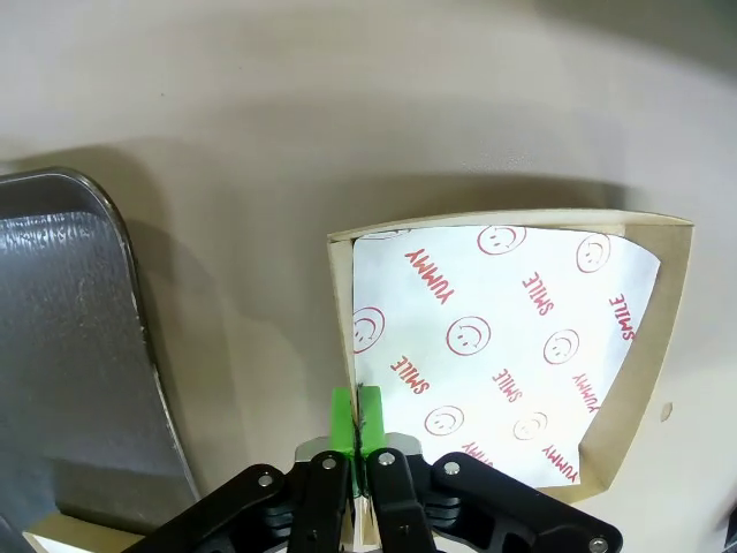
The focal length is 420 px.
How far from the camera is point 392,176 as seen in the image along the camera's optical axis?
0.136 metres

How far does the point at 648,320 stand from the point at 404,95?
5.34 inches

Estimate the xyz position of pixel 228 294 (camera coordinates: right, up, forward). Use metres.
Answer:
(-0.052, -0.005, 0.149)

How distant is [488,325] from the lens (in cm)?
14.8

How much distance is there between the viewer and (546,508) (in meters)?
0.078

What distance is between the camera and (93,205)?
0.121m

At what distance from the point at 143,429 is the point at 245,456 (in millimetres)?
52

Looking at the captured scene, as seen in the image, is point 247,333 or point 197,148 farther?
point 247,333

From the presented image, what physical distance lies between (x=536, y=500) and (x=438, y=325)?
0.075 m

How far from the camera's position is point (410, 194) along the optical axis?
138mm

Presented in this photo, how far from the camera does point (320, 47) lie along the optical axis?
4.66 inches

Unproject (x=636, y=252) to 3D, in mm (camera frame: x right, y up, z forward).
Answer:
(106, 11, 142)

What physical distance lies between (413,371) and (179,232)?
0.330 feet

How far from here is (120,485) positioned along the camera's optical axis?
0.186m

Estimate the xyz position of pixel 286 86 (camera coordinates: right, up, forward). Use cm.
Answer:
(-2.6, 6.3, 12.3)

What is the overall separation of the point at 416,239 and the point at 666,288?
0.360 feet

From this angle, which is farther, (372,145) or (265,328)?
(265,328)

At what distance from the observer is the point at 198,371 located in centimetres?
16.2

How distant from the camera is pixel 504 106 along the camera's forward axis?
0.127m

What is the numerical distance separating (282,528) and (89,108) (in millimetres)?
151
